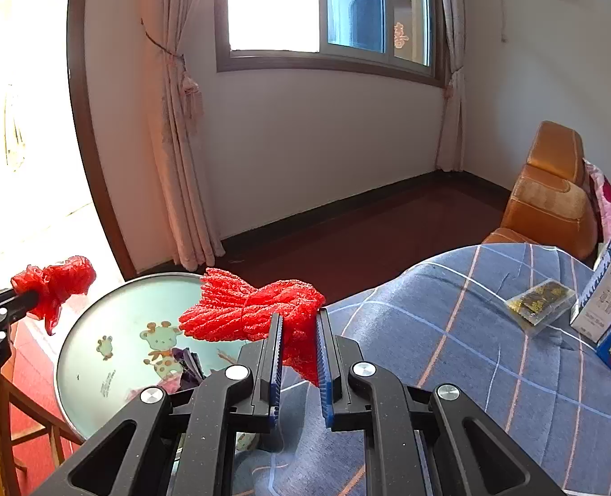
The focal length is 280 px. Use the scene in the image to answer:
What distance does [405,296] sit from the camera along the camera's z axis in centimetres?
25.2

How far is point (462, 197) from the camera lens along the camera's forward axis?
203.6cm

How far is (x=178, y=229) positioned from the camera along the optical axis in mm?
943

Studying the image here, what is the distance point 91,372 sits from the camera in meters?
0.222

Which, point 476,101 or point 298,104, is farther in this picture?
point 476,101

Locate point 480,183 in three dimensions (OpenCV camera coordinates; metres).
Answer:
(1.601, -0.584, 2.114)

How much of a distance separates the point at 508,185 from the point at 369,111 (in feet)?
4.993

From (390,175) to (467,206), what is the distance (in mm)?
697

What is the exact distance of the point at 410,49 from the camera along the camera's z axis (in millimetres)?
1549

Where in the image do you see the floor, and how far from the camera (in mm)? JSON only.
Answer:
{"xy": [365, 234], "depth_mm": 1541}

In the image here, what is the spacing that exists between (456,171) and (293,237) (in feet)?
5.706

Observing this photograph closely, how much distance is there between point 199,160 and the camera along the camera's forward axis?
2.942 ft

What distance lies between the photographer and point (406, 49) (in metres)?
1.527

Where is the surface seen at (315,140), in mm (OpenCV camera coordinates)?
(51, -538, 1321)

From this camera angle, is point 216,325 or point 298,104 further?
point 298,104

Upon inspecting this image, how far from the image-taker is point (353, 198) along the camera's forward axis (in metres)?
1.698

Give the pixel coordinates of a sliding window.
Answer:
(329, 6)

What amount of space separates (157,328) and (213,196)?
0.895 metres

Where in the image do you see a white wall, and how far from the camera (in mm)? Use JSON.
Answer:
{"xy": [321, 134], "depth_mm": 1328}

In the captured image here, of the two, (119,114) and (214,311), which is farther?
(119,114)
